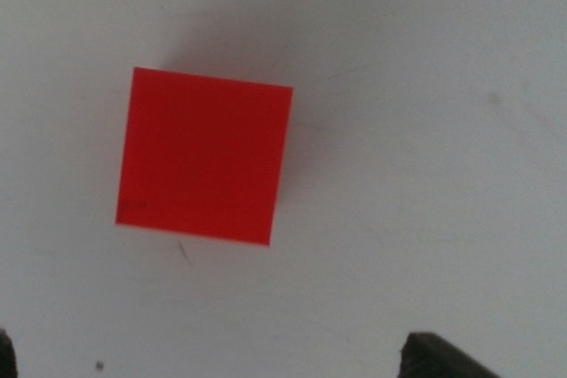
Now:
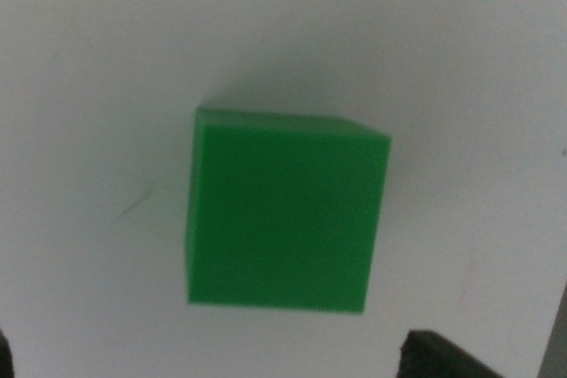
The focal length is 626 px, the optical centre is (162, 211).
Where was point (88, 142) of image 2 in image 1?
out of view
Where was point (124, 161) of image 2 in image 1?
out of view
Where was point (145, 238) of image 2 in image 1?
out of view
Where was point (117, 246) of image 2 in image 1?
out of view
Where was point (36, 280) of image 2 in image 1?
out of view
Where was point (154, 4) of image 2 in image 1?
out of view
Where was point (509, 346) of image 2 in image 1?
out of view
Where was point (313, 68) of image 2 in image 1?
out of view
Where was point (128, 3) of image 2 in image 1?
out of view
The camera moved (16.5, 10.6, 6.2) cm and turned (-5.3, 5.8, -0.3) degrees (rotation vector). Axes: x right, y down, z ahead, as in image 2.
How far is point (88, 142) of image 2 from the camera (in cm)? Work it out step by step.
In image 1: out of view, so can't triangulate
Depth by eye ≈ 20.7 cm
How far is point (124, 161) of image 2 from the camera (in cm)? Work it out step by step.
In image 1: out of view, so can't triangulate
Depth by eye ≈ 20.8 cm
